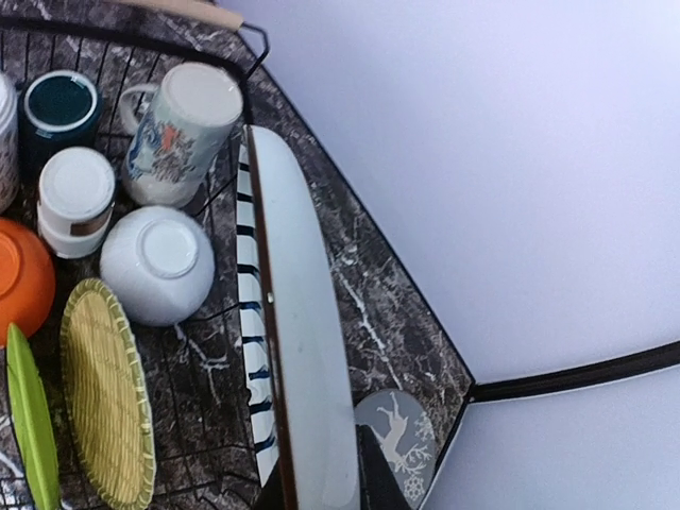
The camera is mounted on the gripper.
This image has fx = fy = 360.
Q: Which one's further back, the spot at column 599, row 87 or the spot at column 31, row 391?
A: spot at column 599, row 87
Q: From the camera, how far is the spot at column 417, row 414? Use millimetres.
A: 519
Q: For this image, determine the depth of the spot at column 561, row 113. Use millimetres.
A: 398
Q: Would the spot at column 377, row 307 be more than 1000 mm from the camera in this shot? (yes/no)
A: no
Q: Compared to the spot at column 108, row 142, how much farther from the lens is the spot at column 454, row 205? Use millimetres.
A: 196
